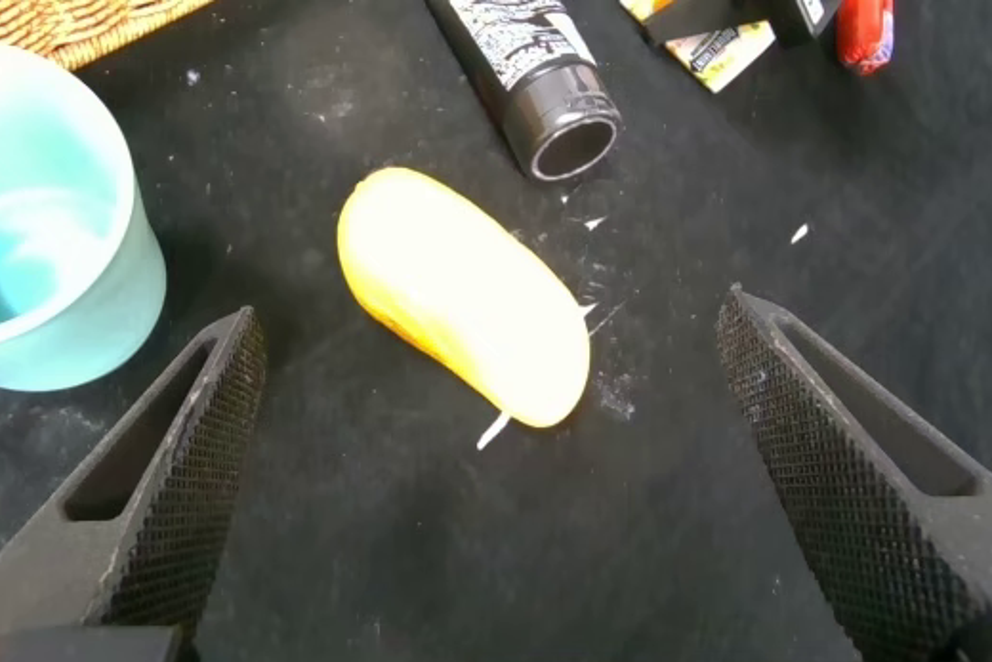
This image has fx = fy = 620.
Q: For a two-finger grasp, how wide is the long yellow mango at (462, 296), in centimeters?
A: 5.6 cm
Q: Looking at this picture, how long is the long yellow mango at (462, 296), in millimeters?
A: 115 mm
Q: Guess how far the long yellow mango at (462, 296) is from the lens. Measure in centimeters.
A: 22.6 cm
